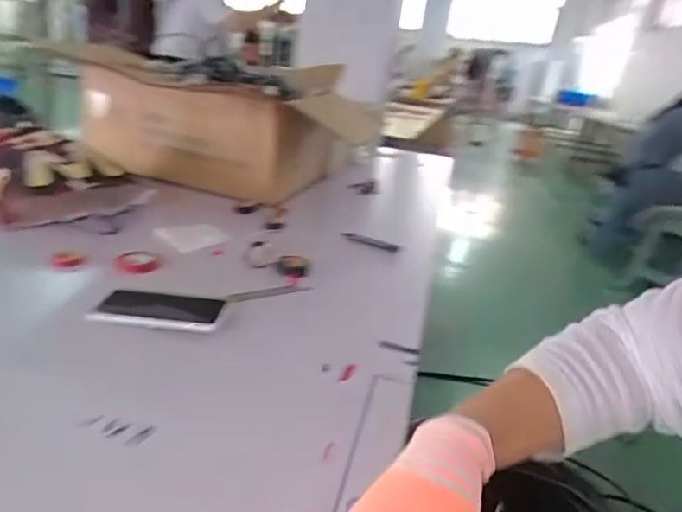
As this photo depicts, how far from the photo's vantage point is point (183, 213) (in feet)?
3.145

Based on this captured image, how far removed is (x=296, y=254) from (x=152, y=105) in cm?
60.0

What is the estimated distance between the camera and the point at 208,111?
3.630 ft

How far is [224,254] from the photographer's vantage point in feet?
2.724

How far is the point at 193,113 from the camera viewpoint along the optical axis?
1134 mm

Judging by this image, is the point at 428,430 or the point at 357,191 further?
the point at 357,191

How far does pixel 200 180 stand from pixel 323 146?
32.4cm

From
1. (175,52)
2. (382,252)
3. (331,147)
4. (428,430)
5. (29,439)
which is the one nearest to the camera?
(428,430)

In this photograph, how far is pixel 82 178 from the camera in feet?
2.851

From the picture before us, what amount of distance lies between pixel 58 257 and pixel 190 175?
47.2 cm

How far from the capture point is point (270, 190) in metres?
1.324

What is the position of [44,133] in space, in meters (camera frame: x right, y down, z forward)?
(-0.575, -0.237, 0.933)

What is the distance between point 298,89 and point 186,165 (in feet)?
1.684

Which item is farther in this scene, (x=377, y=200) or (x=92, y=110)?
(x=377, y=200)

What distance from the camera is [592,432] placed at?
0.377 meters

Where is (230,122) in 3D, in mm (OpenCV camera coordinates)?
(-254, -305, 1132)

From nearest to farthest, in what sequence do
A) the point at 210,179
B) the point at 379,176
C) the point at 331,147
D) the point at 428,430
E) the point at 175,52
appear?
1. the point at 428,430
2. the point at 210,179
3. the point at 331,147
4. the point at 379,176
5. the point at 175,52

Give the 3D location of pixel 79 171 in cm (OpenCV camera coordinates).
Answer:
(-47.7, -15.4, 88.5)

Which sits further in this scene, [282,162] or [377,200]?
[377,200]

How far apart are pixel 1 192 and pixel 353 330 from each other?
0.673 m

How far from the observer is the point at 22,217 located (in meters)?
0.827

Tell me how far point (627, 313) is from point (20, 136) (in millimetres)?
1010

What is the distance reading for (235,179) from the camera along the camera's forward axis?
3.962 feet
